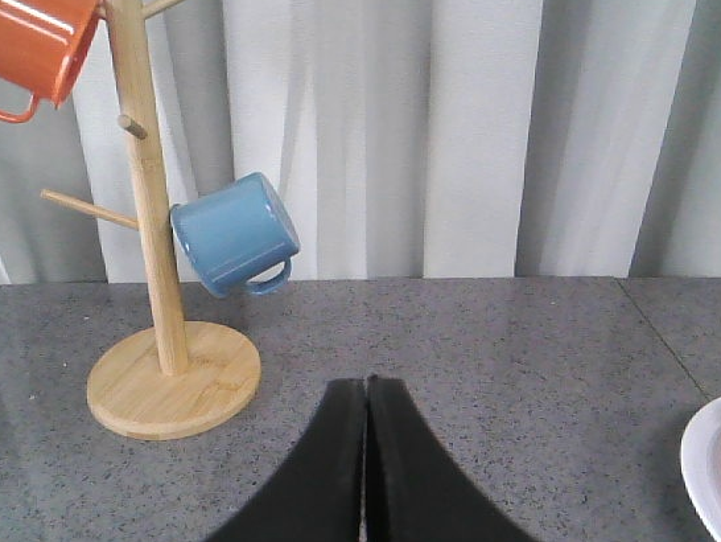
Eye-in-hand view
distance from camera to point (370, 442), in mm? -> 95 millimetres
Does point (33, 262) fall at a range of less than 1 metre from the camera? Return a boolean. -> true
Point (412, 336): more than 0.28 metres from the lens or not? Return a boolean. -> true
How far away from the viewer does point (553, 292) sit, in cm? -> 65.5 centimetres
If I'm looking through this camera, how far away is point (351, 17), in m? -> 0.541 metres
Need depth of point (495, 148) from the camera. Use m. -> 0.602 metres
